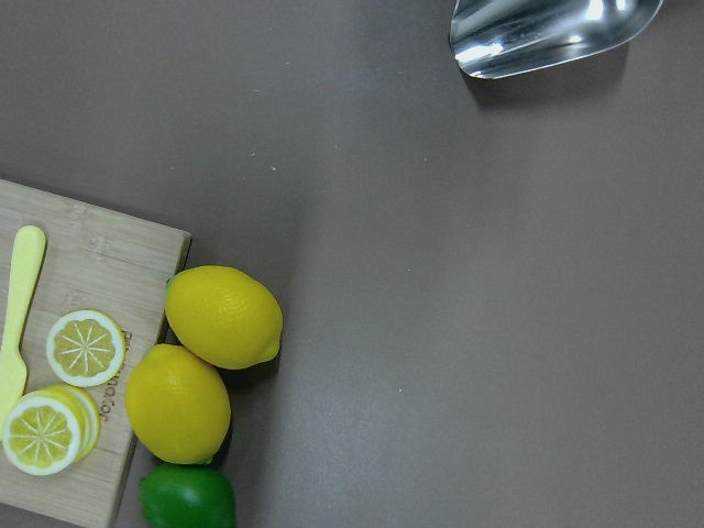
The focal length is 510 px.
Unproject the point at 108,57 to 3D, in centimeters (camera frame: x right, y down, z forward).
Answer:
(-19.5, -16.3, 40.3)

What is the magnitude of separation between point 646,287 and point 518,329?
0.105 m

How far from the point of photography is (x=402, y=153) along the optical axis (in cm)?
40.1

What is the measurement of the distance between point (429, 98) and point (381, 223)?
106 mm

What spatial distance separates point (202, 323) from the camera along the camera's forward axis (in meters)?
0.345

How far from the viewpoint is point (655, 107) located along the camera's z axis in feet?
1.306

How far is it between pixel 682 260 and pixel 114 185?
1.482 ft

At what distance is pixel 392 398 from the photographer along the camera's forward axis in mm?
402

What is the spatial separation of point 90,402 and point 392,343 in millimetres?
235

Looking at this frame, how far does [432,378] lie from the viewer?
0.402 m

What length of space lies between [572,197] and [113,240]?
35.6cm

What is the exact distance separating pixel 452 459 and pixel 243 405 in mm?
171

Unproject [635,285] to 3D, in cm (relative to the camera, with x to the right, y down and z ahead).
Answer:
(22.1, 1.8, 39.9)

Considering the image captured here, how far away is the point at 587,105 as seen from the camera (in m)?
0.399

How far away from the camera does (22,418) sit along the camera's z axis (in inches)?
14.66

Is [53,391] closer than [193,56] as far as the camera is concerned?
Yes

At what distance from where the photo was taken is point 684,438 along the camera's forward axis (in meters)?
0.400

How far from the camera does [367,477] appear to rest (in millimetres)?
403

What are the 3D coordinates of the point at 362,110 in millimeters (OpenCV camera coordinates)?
(7, -120, 401)
